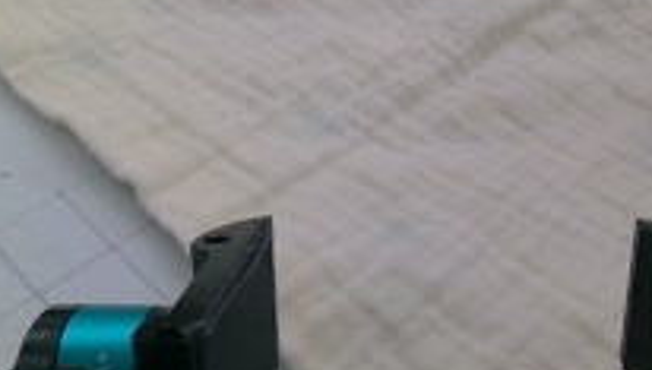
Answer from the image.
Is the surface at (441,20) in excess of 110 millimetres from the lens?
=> yes
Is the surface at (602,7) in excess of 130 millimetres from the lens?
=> yes
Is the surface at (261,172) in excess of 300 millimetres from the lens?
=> no
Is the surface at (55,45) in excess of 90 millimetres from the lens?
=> yes
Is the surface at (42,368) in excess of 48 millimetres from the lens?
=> yes
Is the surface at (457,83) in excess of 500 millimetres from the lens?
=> no
